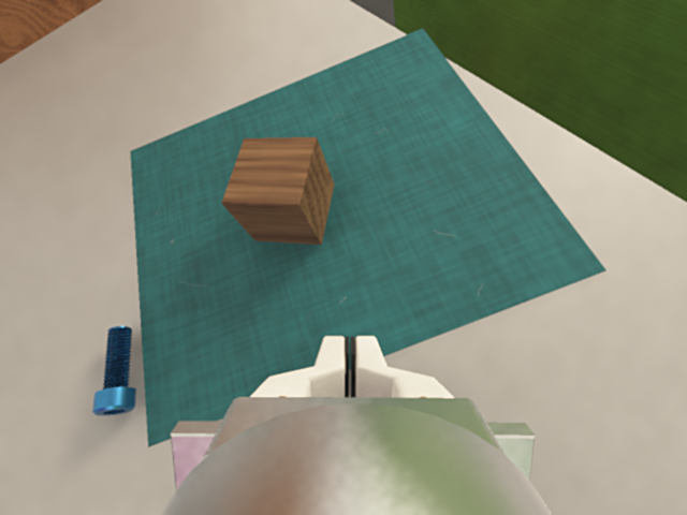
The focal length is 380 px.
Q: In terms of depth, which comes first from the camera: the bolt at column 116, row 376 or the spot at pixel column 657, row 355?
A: the spot at pixel column 657, row 355
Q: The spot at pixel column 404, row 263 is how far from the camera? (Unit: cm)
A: 27 centimeters
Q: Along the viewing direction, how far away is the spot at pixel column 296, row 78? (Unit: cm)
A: 38 centimeters
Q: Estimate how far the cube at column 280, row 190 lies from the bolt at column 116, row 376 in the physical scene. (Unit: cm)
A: 17 centimeters
